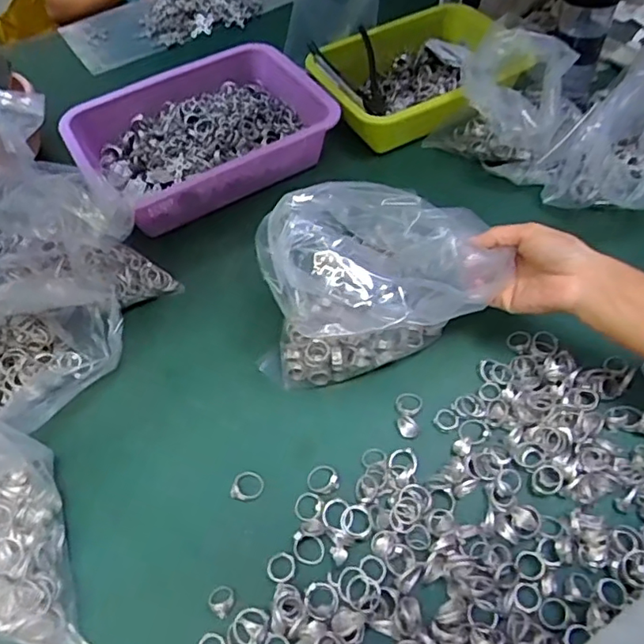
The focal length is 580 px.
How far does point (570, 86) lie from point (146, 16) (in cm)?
71.5

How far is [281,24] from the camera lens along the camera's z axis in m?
1.038

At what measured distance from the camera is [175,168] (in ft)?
2.294

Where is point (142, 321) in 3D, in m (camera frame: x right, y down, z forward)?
(-0.191, 0.000, 0.611)

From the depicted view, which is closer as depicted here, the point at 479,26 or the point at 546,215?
the point at 546,215

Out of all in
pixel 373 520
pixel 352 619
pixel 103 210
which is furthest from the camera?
pixel 103 210

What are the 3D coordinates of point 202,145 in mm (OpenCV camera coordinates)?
(-147, -217, 711)

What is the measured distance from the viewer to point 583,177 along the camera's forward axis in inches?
26.04

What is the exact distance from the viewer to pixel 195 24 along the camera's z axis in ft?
3.219

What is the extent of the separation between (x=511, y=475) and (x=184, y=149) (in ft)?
1.742

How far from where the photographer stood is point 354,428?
1.728ft

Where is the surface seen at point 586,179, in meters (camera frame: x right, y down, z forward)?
(0.304, -0.164, 0.660)

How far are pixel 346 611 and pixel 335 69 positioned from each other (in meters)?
0.647

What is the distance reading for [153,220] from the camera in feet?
2.146

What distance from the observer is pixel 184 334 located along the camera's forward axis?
2.001 feet

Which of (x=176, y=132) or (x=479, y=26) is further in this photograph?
(x=479, y=26)

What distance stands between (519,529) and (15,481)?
410mm

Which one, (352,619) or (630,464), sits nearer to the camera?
(352,619)

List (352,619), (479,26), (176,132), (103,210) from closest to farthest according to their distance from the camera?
(352,619) → (103,210) → (176,132) → (479,26)

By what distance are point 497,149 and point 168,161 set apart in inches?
15.98

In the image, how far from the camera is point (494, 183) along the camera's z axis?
707 millimetres

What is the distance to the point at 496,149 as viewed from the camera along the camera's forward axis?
27.99 inches

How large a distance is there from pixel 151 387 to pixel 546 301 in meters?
0.371
